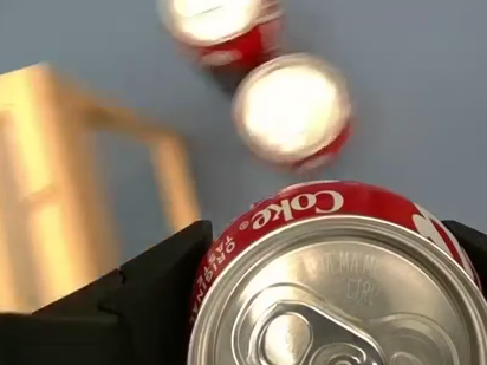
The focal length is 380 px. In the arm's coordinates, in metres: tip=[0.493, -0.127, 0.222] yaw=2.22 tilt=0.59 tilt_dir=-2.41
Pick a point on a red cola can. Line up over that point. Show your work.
Red cola can: pixel (220, 10)
Going straight down, the gripper lands at: (326, 239)
Gap right in the image ≈ -0.051 m
Gap up in the image ≈ 0.126 m
Image right, in the arm's axes = (cos(yaw), sin(yaw)) = (cos(2.22), sin(2.22)) = (-0.605, 0.797)
Image up, in the arm's axes = (-sin(yaw), cos(yaw)) = (-0.797, -0.605)
Move = gap right * image right + gap up * image up = -0.051 * (-0.605, 0.797) + 0.126 * (-0.797, -0.605) = (-0.070, -0.117) m
Goal = tip + move = (0.493, -0.127) + (-0.070, -0.117) = (0.423, -0.244) m
Length of the move = sqrt((-0.070)^2 + (-0.117)^2) = 0.136 m
Lined up before the move (within 0.02 m)? 0.136 >= 0.02, so no
